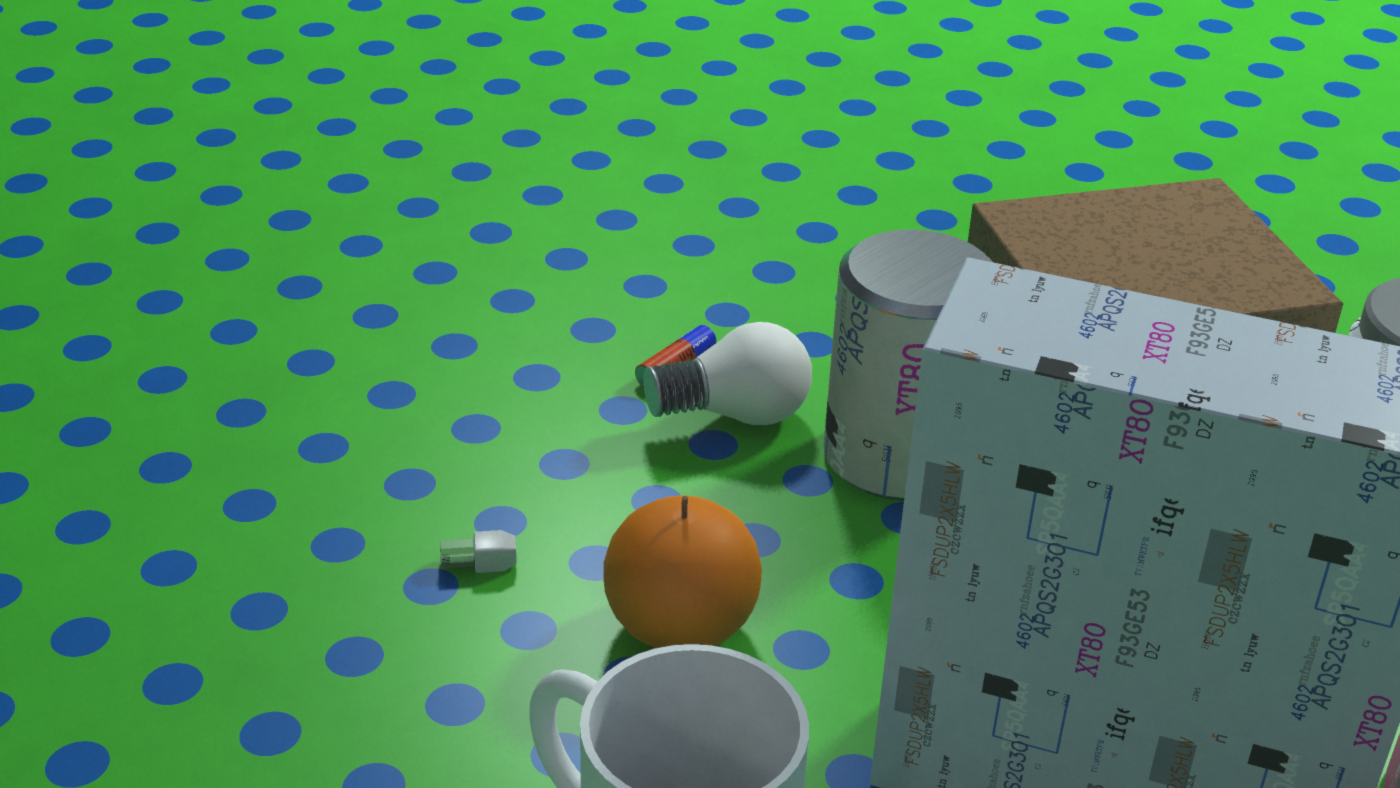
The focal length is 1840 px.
**Question:** What's the camera depth reading for the spot at (582,782)?
A. 0.373 meters B. 0.133 meters C. 0.625 meters D. 0.222 meters
**Answer:** C

**Question:** Which one is farther, camera-wise: the battery @ (680,350) or the plug @ (480,552)?
A. the battery B. the plug
**Answer:** A

**Question:** How much distance separates the camera from the bulb @ (736,377)?
A. 0.888 meters B. 2.176 meters C. 1.390 meters
**Answer:** A

**Question:** Can you tell how far the spot at (655,52) is from the camera?
A. 9.754 meters B. 4.940 meters C. 1.267 meters D. 2.502 meters
**Answer:** C

**Question:** Can you tell if the spot at (688,37) is closer to the camera than the spot at (983,225)?
A. Yes B. No
**Answer:** B

**Question:** Between the spot at (533,699) and the spot at (452,414), which is at greater depth?
A. the spot at (533,699) B. the spot at (452,414)
**Answer:** B

**Question:** Camera-to-spot at (721,212) range?
A. 0.598 meters B. 1.091 meters
**Answer:** B

